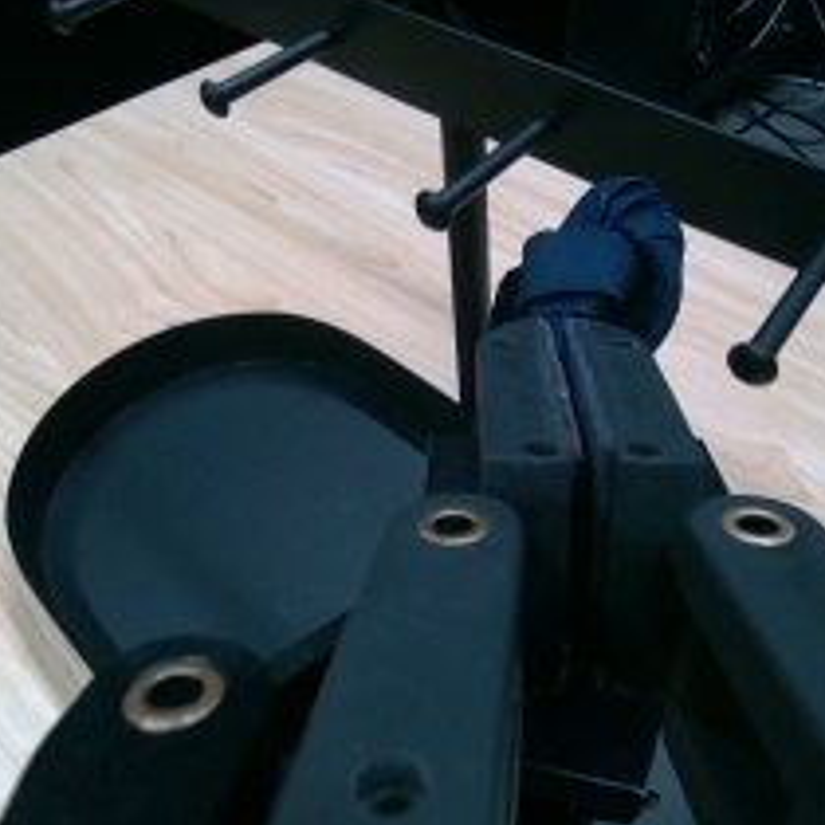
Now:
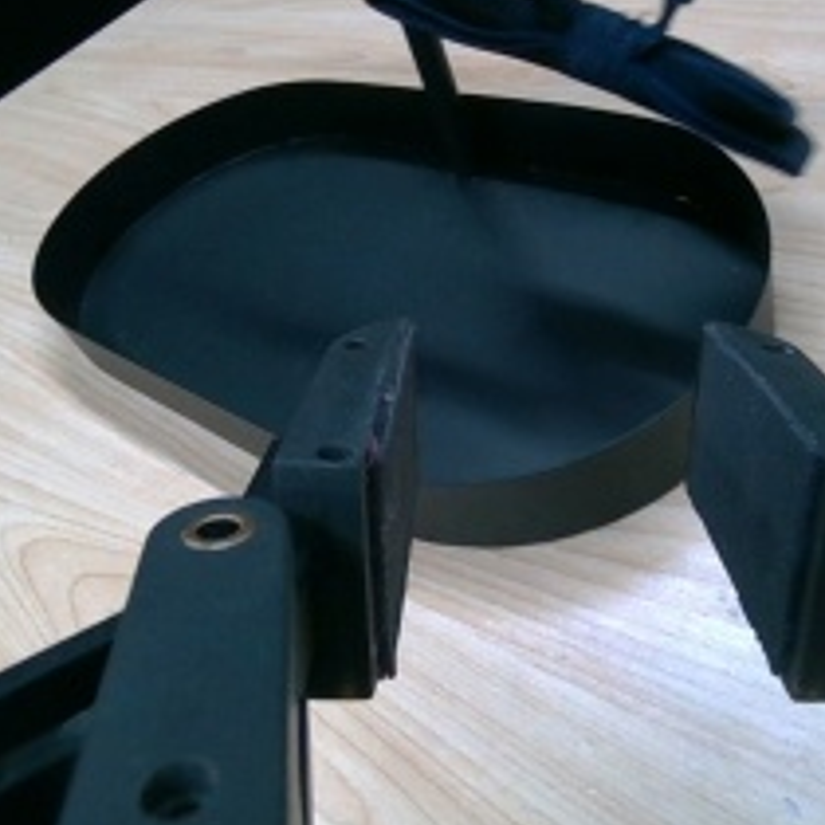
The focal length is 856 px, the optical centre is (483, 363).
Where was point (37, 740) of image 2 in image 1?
on the gripper
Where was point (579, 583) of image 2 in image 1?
out of view
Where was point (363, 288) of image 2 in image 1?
[347, 608]
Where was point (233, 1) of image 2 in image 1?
[276, 122]
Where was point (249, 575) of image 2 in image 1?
on the gripper
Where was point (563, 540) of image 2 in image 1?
out of view
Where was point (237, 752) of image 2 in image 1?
on the gripper
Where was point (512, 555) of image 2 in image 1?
out of view
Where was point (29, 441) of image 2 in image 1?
out of view
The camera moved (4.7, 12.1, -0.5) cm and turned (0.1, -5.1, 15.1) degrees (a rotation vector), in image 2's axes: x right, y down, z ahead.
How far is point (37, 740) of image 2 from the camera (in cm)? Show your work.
Match in image 1: it moves with the camera, so can't triangulate
Depth by eye ≈ 6.5 cm
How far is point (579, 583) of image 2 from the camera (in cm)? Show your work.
Match in image 1: out of view, so can't triangulate
Depth by eye ≈ 20.8 cm
